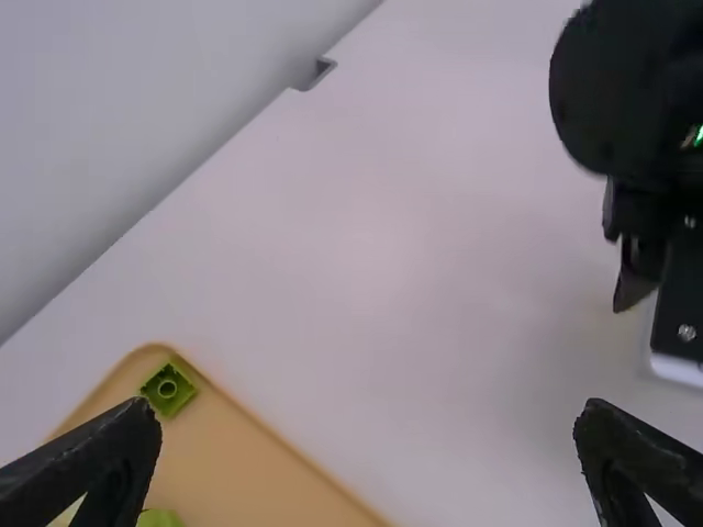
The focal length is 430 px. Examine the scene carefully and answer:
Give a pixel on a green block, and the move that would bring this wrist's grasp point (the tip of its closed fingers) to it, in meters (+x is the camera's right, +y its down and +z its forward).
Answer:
[167, 390], offset (-0.153, 0.062, 0.240)

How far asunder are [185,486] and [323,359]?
13.3 centimetres

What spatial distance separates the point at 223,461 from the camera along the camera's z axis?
1.012 feet

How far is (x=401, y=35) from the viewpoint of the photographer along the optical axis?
0.557 m

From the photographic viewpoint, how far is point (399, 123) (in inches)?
18.55

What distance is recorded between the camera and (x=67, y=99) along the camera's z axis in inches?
14.70

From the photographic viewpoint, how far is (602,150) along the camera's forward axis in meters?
0.149

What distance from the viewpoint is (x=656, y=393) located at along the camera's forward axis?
11.48 inches

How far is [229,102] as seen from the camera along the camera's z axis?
508 mm

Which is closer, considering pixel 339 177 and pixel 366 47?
pixel 339 177

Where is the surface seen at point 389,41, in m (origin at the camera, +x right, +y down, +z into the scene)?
(0.037, -0.295, 0.556)

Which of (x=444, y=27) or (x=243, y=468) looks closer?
(x=243, y=468)

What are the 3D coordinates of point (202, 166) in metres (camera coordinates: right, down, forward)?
(-0.180, -0.116, 0.487)

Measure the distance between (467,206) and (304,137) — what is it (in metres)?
0.205

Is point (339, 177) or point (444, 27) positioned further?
point (444, 27)

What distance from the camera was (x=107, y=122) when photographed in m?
0.408

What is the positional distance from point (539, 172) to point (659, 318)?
0.253 meters

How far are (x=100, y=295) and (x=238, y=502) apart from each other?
247 mm
